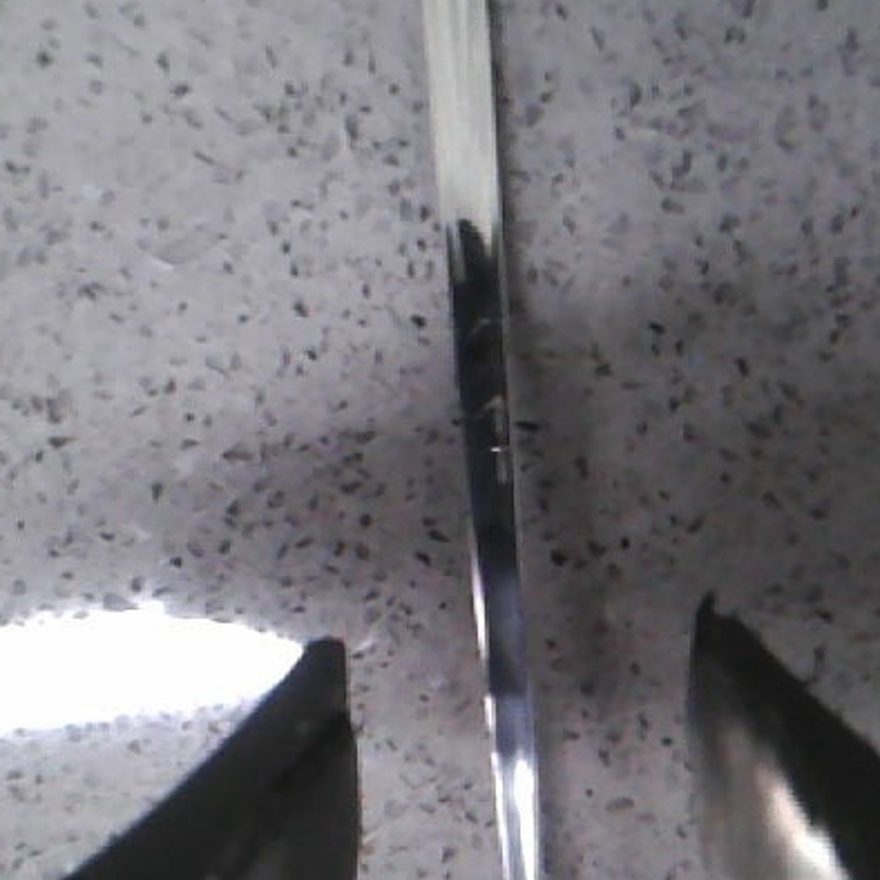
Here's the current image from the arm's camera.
Q: Please estimate how far the slim shiny handle at (476, 347) lies ahead of the gripper tips along its pointing axis.
1: 7 centimetres
2: 5 centimetres
3: 11 centimetres
A: 2: 5 centimetres
